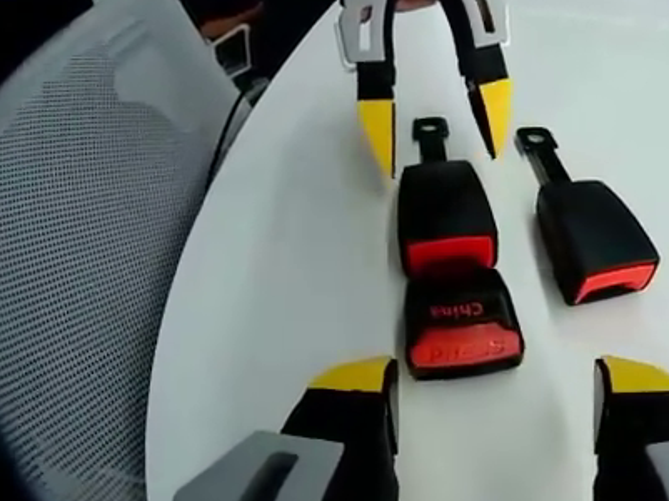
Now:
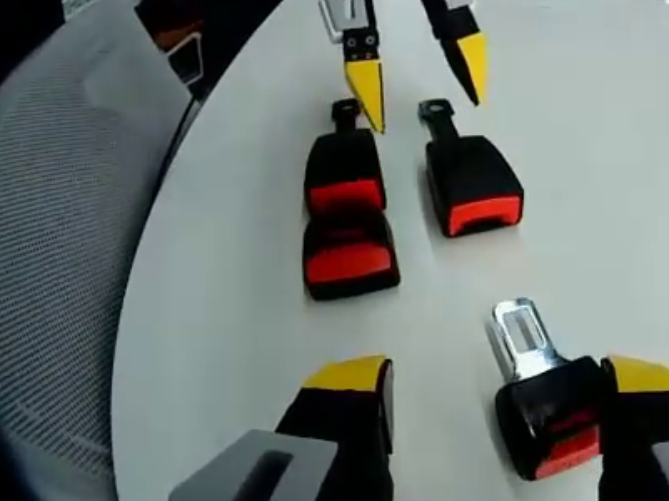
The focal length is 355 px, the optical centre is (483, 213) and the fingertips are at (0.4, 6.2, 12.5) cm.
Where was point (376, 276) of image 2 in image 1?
[499, 361]
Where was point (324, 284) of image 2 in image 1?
[434, 369]
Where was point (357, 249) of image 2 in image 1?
[477, 329]
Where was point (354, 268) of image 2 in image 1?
[474, 352]
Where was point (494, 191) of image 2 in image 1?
[627, 255]
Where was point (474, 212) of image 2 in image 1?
[604, 281]
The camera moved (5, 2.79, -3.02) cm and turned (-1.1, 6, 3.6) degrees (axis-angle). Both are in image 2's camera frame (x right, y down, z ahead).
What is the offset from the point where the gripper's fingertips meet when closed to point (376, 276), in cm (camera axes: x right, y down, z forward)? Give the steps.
Match in image 1: (499, 361)
Lens distortion: small
Corrected for the turn = (499, 361) rotated by (1.1, -6, -3.6) degrees = (471, 353)
Parallax in x = 471 - 376 = 95 px
Pixels from centre = 471 - 483 = -12 px
Depth = (focal length * move right - pixels from centre * move ahead) / parallax = (355 * 5 - (-12) * (-3.02)) / 95 = (1775 - 36.24) / 95 = 1738.76 / 95 = 18.3 cm
Right of the camera: about -5.8 cm
Down from the camera: about 3.4 cm
From the fingertips = (right, down, depth) - fingertips = (-5.8, 3.4, 18.3) - (0.4, 6.2, 12.5) = (-6.2, -2.8, 5.8) cm
Between the fingers? no
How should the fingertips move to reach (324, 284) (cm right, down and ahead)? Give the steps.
Match in image 1: (434, 369)
Lens distortion: noticeable, but triangulation still works here
Corrected for the turn = (434, 369) rotated by (1.1, -6, -3.6) degrees = (406, 368)
Parallax in y = 368 - 284 = 84 px
Pixels from centre = 368 - 213 = 155 px
Depth = (focal length * move down - pixels from centre * move ahead) / parallax = (355 * 2.79 - 155 * (-3.02)) / 84 = (990.45 - (-468.1)) / 84 = 1458.55 / 84 = 17.4 cm
Right of the camera: about -8.5 cm
Down from the camera: about 3.8 cm
From the fingertips = (right, down, depth) - fingertips = (-8.5, 3.8, 17.4) - (0.4, 6.2, 12.5) = (-8.9, -2.4, 4.9) cm
Between the fingers? no
